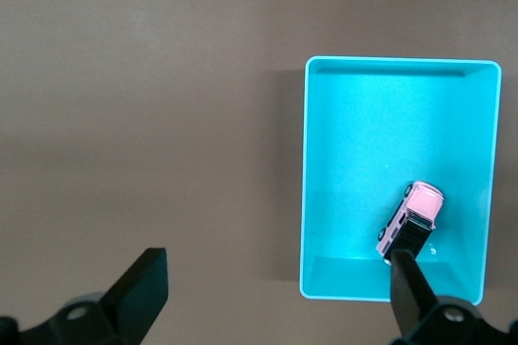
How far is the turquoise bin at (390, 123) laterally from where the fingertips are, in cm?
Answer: 13.8 cm right.
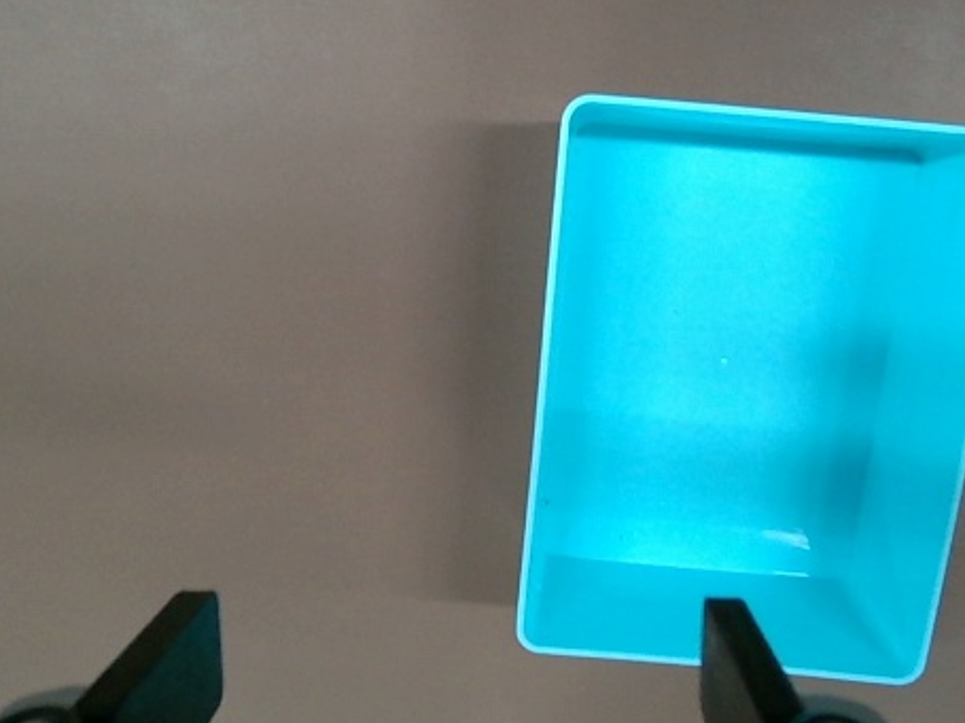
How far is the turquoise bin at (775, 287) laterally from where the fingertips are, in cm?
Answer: 17.8 cm right.
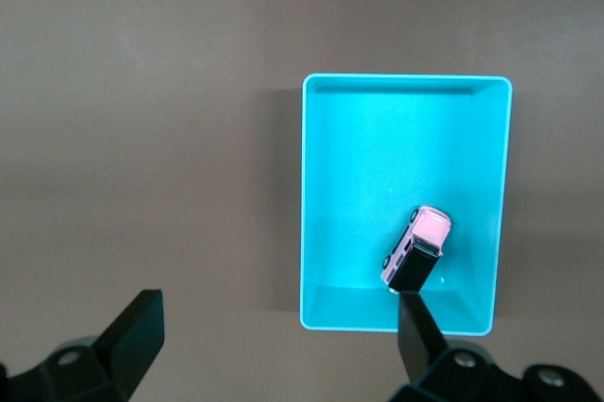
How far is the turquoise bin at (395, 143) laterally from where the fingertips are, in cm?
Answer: 13.4 cm right.
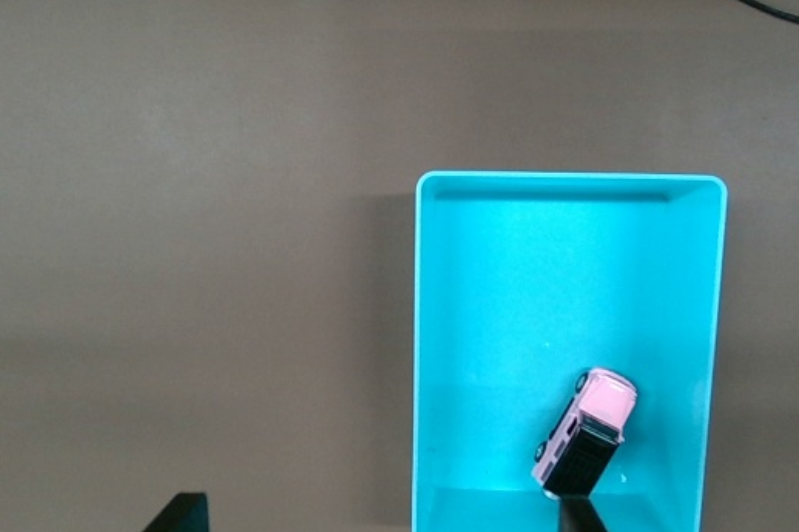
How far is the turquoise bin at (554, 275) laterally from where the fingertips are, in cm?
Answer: 13.4 cm right.
